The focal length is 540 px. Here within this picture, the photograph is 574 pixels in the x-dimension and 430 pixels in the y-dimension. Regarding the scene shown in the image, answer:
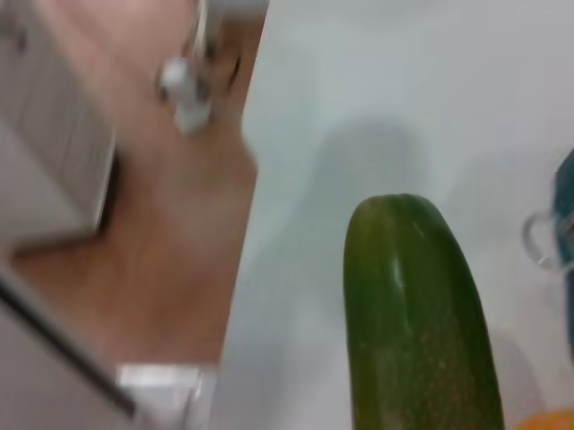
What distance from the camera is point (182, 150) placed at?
5.014 ft

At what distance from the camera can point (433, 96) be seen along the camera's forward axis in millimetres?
388

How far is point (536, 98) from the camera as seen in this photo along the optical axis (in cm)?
36.9

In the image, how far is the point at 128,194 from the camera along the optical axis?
4.778ft

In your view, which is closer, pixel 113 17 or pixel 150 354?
pixel 150 354

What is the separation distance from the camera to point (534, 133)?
1.167 feet

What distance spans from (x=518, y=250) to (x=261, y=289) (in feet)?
0.520

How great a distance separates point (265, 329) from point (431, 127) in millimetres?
177

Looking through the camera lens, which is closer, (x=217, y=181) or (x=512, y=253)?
(x=512, y=253)

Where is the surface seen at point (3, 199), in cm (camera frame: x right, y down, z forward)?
(-65.0, -4.1, 122.8)

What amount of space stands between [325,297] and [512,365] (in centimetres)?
11.2

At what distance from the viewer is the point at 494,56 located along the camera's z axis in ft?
1.301

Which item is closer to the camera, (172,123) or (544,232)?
(544,232)

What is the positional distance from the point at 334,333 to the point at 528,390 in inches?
4.30

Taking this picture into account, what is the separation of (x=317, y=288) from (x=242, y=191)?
1.076 m

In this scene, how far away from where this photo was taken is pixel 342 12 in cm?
45.5

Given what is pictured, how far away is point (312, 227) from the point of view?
1.186ft

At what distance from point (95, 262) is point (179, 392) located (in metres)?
0.494

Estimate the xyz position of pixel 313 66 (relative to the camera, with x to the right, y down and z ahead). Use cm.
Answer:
(1.6, -11.9, 42.8)

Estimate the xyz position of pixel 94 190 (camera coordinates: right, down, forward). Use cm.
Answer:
(-51.4, -7.0, 141.1)

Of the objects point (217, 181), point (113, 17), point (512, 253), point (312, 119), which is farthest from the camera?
point (113, 17)

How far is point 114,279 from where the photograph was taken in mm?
1306

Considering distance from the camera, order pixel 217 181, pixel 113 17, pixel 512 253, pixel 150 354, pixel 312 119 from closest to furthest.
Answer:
pixel 512 253, pixel 312 119, pixel 150 354, pixel 217 181, pixel 113 17
